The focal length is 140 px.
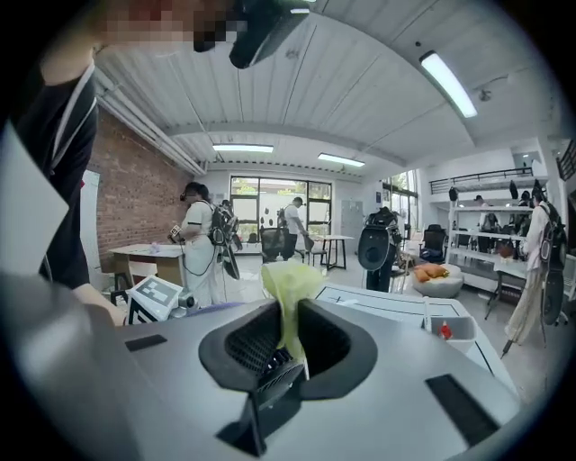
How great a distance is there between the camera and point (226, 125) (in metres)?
1.964

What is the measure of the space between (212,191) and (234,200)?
28.48 inches

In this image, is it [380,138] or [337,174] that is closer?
[380,138]

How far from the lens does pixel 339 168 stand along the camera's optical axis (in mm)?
4058

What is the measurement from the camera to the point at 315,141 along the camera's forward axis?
2.453m

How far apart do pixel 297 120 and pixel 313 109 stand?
37.6 centimetres

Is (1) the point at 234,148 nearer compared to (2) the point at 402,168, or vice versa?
(1) the point at 234,148

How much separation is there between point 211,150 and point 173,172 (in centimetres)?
108.1

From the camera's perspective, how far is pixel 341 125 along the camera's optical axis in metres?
2.054

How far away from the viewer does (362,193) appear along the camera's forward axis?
4.477 meters

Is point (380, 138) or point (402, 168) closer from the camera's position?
point (380, 138)

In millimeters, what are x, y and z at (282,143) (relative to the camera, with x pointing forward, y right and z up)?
(2813, -194, 2015)

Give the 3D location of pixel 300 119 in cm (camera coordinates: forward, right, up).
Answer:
(198.6, 16.8, 196.0)

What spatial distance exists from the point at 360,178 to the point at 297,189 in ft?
7.821

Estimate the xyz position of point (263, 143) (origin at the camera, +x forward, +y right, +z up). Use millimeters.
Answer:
(2813, -635, 2035)

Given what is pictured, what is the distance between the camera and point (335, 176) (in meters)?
4.280

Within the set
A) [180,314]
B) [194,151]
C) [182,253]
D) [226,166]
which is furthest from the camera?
[226,166]

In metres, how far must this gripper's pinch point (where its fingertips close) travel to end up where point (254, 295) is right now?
2.169

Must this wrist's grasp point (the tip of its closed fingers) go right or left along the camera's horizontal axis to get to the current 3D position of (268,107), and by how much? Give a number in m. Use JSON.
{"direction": "left", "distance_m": 0.339}

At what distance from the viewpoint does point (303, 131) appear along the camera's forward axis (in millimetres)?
2263

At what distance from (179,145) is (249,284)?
3498mm

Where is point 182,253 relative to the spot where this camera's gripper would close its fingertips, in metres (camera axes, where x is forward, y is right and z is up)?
(1.036, -1.078, -0.172)

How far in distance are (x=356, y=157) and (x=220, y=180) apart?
400.2 centimetres

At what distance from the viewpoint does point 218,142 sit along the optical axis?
2.587 m

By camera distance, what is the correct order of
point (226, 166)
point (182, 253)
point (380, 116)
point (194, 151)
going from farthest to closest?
point (226, 166)
point (194, 151)
point (380, 116)
point (182, 253)

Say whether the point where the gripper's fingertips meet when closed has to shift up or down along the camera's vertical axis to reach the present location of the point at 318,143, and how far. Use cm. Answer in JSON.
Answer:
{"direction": "up", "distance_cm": 204.4}

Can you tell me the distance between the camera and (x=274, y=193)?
4.193 meters
